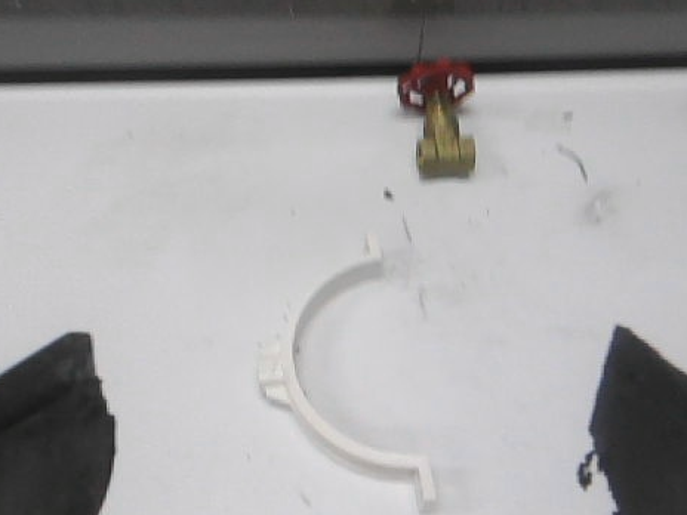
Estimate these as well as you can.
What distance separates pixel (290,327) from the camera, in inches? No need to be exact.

Looks like 15 in.

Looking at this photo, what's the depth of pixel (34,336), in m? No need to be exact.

Its depth is about 0.38 m.

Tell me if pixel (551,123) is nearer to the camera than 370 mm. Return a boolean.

false

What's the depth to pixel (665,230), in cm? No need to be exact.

Estimated at 43 cm.

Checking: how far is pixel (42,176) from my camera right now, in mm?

About 449 mm.

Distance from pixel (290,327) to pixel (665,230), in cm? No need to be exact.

Estimated: 23 cm.

